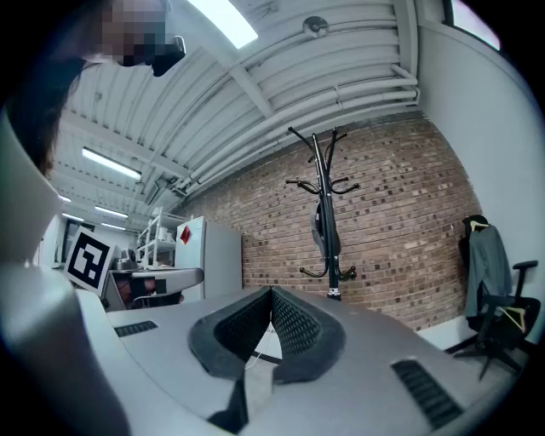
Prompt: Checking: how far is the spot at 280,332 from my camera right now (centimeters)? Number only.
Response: 8.2

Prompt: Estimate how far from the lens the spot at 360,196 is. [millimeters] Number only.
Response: 1011

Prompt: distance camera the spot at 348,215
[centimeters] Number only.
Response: 103.3

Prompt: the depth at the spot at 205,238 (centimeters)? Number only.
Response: 103.9

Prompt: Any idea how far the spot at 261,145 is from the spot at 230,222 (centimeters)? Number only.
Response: 111.4

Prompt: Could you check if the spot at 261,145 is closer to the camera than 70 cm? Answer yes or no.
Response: No.

